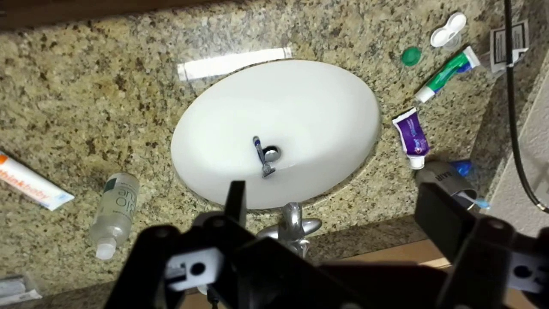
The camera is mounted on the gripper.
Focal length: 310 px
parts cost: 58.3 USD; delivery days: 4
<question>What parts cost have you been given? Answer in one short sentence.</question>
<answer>The parts cost is 58.3 USD.</answer>
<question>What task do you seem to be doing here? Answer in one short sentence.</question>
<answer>I seem to be tidying up toiletries around a bathroom sink.</answer>
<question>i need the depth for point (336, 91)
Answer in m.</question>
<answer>0.583 metres</answer>
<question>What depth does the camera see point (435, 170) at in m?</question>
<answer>0.683 metres</answer>
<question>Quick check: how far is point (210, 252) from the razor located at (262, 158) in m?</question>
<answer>0.542 metres</answer>
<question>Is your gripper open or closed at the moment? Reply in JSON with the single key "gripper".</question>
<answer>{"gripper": "open"}</answer>
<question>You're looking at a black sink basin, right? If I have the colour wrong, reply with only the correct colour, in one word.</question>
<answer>White</answer>
